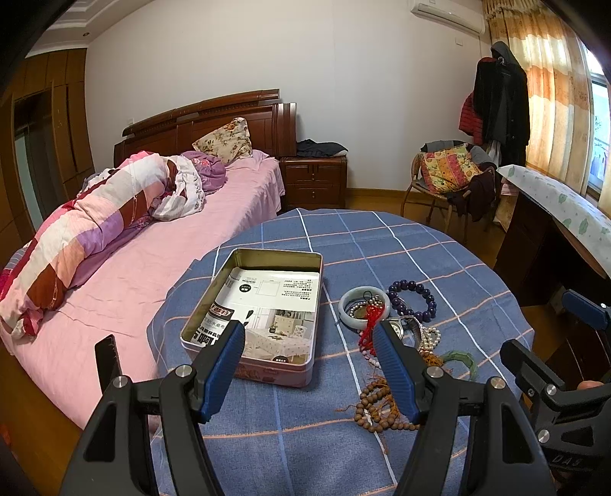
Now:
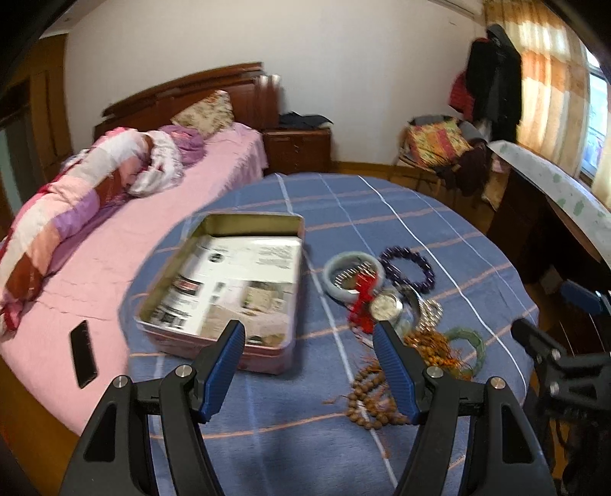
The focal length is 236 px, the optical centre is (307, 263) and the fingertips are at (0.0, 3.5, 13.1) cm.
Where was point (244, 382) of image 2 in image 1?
[272, 393]
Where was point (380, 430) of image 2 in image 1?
[382, 433]
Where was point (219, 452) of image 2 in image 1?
[249, 448]
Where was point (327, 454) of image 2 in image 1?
[337, 450]
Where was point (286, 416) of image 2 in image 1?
[305, 419]
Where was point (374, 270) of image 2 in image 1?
[382, 302]
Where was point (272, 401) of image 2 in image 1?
[295, 408]
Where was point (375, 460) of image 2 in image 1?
[377, 455]
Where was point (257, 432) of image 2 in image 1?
[282, 432]
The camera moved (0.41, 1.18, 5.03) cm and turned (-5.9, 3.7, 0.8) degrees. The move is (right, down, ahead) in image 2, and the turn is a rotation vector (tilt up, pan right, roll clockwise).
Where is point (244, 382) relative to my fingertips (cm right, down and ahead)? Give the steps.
Same point in image 1: (272, 393)
Lens distortion: too large to triangulate
Estimated depth ≈ 18.4 cm
Right of the camera ≈ -5.6 cm
Down from the camera ≈ 10.5 cm
From the fingertips = (right, down, depth) - fingertips = (-5.6, 10.5, 18.4) - (0.0, 3.5, 13.1) = (-5.6, 7.0, 5.3) cm
Between the fingers? no
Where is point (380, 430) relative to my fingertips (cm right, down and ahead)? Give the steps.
Same point in image 1: (382, 433)
Lens distortion: too large to triangulate
Estimated depth ≈ 15.0 cm
Right of the camera ≈ 5.9 cm
Down from the camera ≈ 13.6 cm
From the fingertips = (right, down, depth) - fingertips = (5.9, 13.6, 15.0) - (0.0, 3.5, 13.1) = (5.9, 10.1, 1.9) cm
Between the fingers? no
